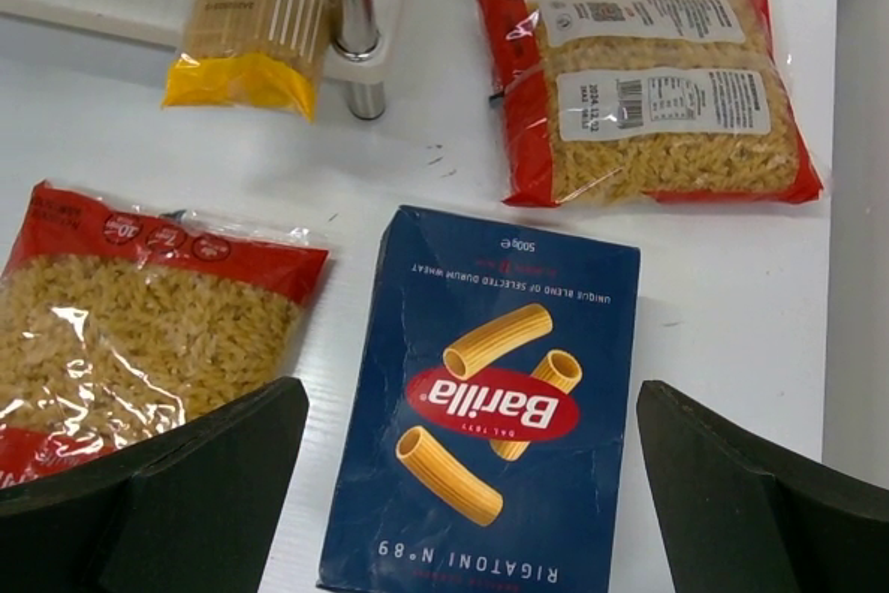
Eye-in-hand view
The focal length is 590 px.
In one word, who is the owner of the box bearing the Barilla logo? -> Unknown
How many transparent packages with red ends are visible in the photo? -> Two packages
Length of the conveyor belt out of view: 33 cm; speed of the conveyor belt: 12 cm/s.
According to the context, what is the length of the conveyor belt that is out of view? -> 33 cm
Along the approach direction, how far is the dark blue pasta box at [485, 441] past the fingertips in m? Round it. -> 0.06
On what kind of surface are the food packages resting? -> They are resting on a smooth white surface.
